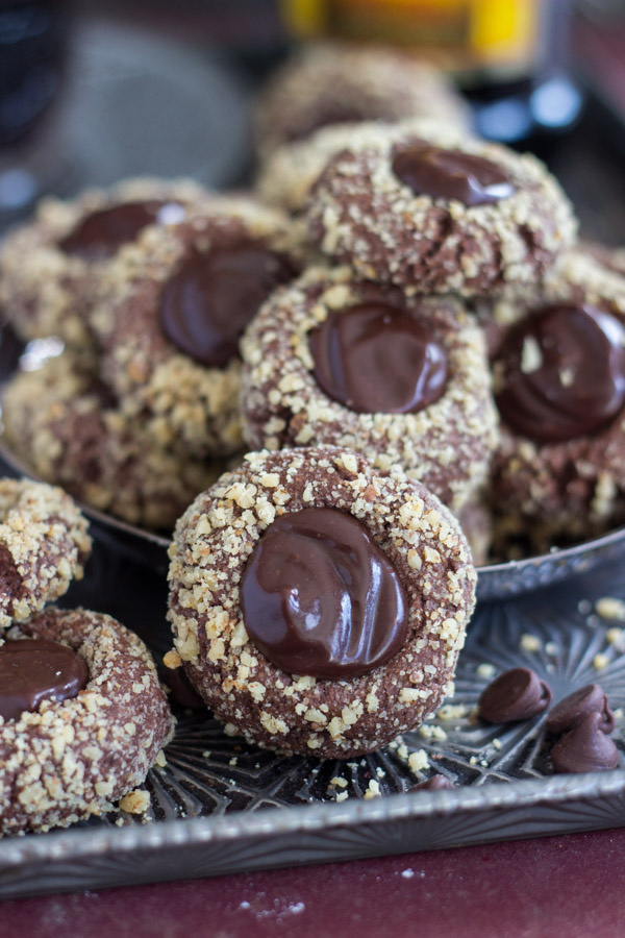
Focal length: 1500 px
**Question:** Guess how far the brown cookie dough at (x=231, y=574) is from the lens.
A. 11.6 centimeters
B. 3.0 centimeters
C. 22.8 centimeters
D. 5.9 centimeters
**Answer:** C

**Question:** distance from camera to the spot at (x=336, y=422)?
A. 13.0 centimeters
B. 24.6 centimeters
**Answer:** B

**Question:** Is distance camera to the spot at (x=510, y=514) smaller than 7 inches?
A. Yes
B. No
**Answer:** B

